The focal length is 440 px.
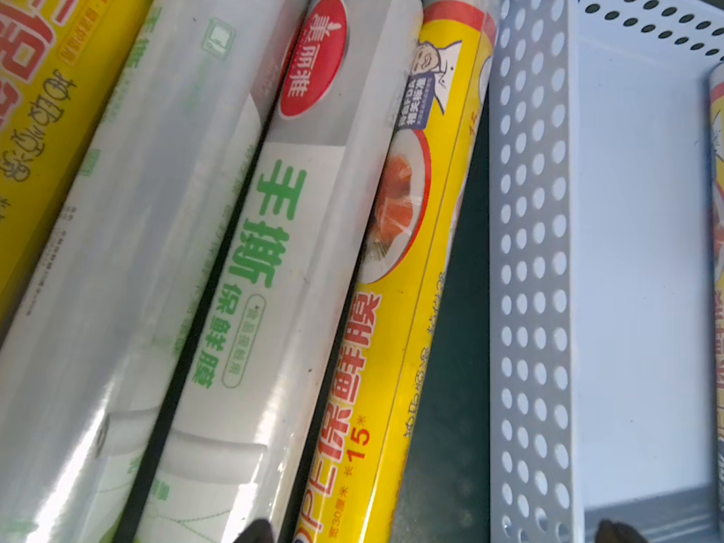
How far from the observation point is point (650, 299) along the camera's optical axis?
26.2 cm

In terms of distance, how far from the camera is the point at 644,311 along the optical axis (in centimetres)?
26.0

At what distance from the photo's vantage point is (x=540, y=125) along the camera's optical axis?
0.189m

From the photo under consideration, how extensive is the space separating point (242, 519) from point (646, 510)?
0.810 ft

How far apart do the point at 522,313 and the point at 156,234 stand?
0.148m

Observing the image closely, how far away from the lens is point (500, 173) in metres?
0.226

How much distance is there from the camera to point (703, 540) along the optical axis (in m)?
0.251

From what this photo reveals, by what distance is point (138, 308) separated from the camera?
0.159 meters

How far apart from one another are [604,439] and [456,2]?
23.9 centimetres

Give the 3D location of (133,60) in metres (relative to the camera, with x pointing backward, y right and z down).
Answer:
(-0.170, -0.074, -0.066)

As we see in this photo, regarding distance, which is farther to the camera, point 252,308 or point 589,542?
point 589,542

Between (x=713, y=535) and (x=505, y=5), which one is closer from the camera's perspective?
(x=505, y=5)

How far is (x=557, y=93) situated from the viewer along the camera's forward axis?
0.581 ft

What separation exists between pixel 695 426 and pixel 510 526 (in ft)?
0.546

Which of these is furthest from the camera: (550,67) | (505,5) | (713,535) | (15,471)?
(713,535)

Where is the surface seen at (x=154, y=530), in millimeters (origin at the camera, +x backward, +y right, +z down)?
(-159, -67, 82)

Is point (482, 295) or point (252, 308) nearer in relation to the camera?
point (252, 308)

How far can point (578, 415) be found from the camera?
15.0 cm

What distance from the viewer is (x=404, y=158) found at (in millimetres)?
195

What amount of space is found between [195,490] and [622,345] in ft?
0.791

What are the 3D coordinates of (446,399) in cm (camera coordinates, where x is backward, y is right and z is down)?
(-22.6, 4.6, 6.3)

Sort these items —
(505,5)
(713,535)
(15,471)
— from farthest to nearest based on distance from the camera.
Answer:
(713,535), (505,5), (15,471)

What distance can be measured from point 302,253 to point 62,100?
0.090 m
